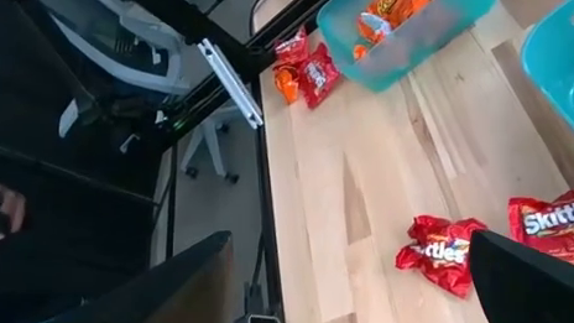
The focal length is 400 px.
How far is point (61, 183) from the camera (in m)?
1.969
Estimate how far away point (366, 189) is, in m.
0.446
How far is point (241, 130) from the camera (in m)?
2.147
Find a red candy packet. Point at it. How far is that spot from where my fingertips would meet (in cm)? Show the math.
Where the fingertips would meet: pixel (358, 246), depth ≈ 10.9 cm
Red candy packet: pixel (437, 254), depth ≈ 34.8 cm
Forward = object depth - fingertip depth = 34.8 - 10.9 = 23.9 cm
Right of the fingertips ≈ 9.1 cm
Down from the fingertips ≈ 4.8 cm
Total distance = √(forward² + right² + down²) = √(23.9² + 9.1² + 4.8²) = 26.0 cm
